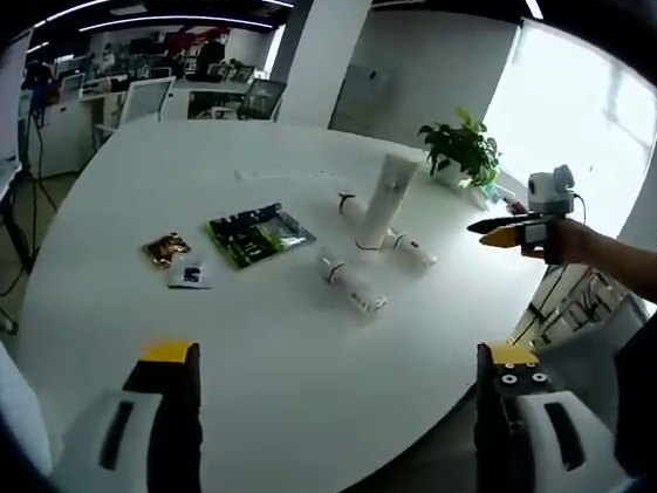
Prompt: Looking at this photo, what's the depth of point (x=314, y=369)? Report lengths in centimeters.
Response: Point (x=314, y=369) sits about 24.7 centimeters away.

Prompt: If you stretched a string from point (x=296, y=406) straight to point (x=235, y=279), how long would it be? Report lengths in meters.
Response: About 0.181 meters, straight-line.

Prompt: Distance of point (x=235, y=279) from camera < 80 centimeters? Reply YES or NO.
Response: YES

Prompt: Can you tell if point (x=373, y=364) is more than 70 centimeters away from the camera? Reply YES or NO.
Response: NO

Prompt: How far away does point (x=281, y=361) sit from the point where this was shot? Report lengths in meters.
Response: 0.245 meters or so.

